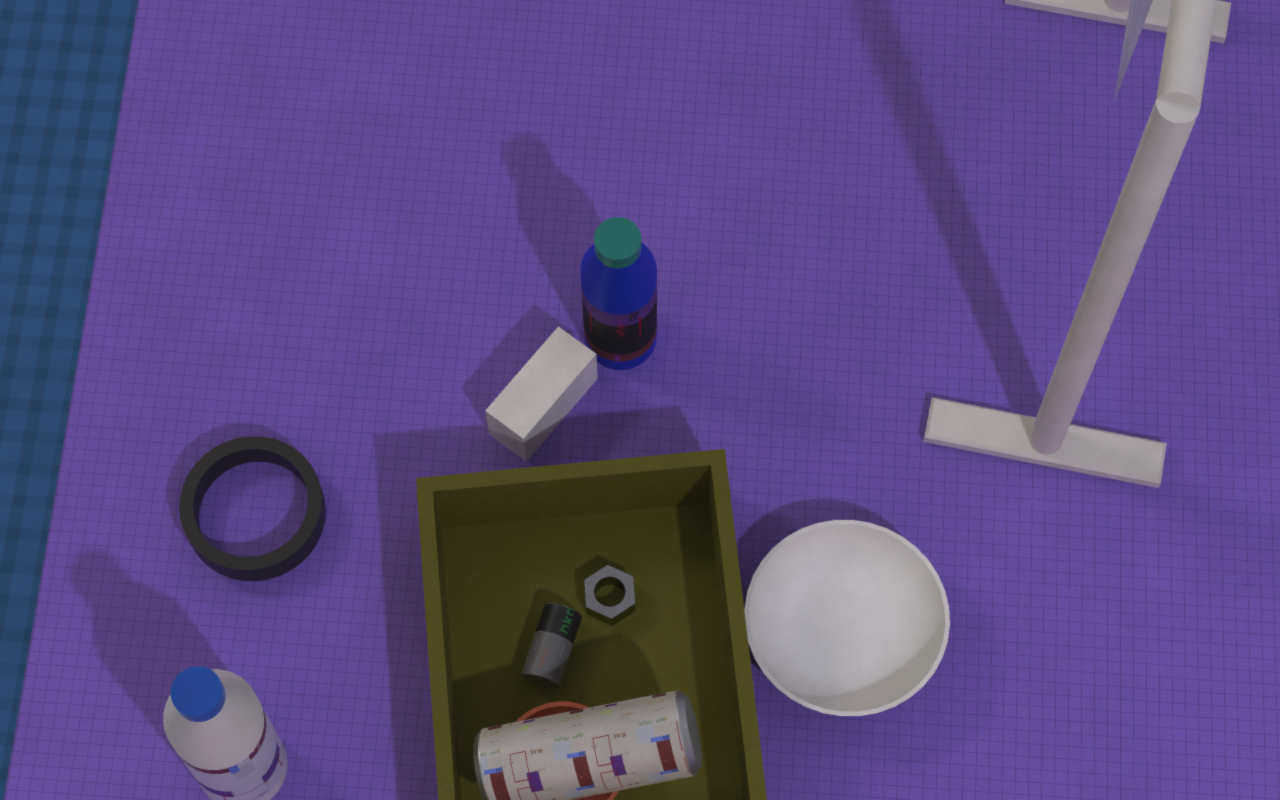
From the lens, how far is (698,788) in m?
1.619

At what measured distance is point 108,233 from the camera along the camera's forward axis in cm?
177.5

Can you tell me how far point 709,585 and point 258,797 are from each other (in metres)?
0.323

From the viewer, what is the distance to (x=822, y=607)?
1.664 meters

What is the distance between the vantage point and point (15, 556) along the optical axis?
257.9cm

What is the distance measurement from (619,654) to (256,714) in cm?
25.9

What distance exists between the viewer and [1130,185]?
4.408 feet

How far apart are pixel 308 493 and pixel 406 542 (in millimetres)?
73

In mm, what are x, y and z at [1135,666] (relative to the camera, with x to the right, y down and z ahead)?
(324, 174, 1651)

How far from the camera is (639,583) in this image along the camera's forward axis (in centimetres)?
167.2

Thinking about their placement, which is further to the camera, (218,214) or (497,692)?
(218,214)

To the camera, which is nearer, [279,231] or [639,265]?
[639,265]

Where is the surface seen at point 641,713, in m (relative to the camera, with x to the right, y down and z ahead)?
(0.001, 0.191, 1.536)

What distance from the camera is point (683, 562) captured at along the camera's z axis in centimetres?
167.7

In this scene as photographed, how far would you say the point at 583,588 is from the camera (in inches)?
65.77

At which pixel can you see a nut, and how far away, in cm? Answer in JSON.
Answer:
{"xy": [602, 580], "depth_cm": 165.9}

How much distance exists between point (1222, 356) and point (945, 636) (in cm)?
29.6

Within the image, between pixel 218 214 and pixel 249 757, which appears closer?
pixel 249 757

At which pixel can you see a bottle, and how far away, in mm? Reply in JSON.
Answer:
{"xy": [619, 296], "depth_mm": 1627}
